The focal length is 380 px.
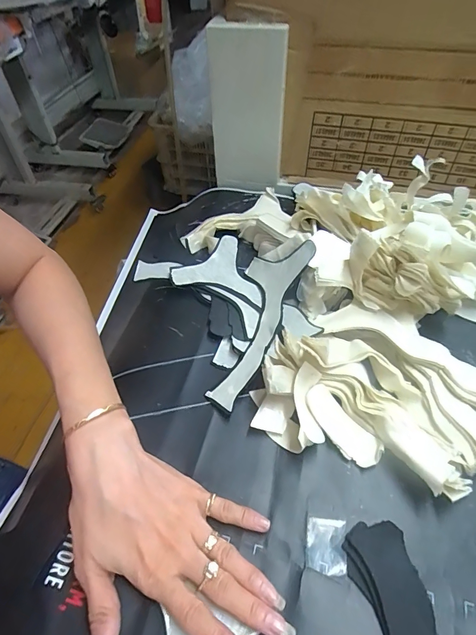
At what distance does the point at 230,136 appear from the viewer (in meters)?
0.56

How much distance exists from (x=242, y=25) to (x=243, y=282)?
1.023ft

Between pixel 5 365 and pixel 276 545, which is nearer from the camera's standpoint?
pixel 276 545

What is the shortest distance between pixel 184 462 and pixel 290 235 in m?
0.27

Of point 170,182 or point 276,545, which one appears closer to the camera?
point 276,545

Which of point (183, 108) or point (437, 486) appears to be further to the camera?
point (183, 108)

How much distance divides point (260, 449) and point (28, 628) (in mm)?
196

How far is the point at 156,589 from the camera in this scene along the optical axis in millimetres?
248

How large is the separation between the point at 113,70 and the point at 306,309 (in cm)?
230.9

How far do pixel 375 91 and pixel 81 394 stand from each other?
1.621 ft

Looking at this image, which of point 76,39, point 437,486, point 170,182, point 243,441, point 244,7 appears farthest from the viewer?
point 76,39

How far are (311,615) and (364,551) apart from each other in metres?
0.05

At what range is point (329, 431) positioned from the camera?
0.32 m

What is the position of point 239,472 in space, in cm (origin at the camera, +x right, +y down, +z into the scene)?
(0.1, 12.6, 31.1)

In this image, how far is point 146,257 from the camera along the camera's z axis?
47.4 centimetres

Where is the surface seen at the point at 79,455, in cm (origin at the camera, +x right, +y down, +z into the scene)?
(-11.0, 9.6, 26.5)

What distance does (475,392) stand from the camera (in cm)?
32.1

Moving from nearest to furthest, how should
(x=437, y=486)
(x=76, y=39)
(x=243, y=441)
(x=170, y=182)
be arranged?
(x=437, y=486)
(x=243, y=441)
(x=170, y=182)
(x=76, y=39)

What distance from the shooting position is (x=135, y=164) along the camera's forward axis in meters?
1.88

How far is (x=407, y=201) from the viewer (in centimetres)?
44.4

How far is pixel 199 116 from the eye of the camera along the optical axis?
1.32 m

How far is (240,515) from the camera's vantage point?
28.1 centimetres

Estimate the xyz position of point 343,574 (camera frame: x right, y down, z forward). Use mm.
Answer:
(73, 177, 264)
